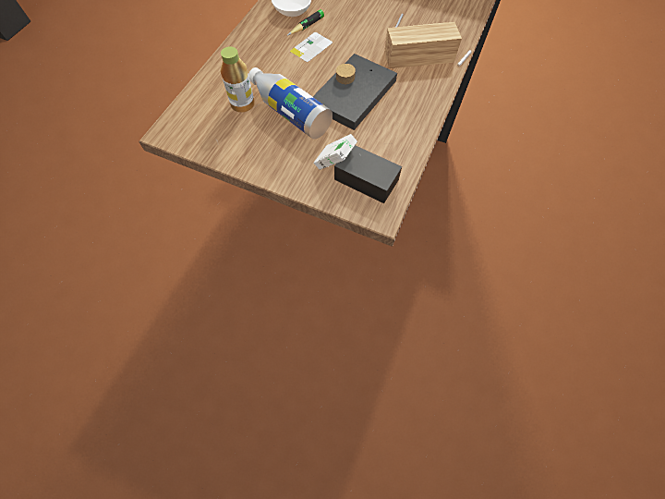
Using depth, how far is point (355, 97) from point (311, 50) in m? 0.191 m.
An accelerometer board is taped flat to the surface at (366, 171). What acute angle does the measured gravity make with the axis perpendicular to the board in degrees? 0 degrees.
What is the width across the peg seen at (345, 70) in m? 0.039 m.
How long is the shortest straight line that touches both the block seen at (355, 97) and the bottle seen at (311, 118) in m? 0.007 m.
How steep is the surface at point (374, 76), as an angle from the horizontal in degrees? 0 degrees.
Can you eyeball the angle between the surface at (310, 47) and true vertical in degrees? 90 degrees.
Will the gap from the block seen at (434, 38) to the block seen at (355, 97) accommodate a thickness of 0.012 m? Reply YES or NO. YES.
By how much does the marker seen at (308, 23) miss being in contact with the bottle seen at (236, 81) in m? 0.190 m.
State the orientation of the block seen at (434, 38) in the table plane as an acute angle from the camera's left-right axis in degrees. 8 degrees.
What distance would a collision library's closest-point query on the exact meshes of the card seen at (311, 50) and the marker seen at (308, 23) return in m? 0.021 m.
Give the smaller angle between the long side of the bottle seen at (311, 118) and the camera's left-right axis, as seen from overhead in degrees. 44 degrees.
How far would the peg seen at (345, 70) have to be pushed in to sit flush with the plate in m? 0.018 m.
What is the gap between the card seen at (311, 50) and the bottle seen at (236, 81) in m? 0.152 m.
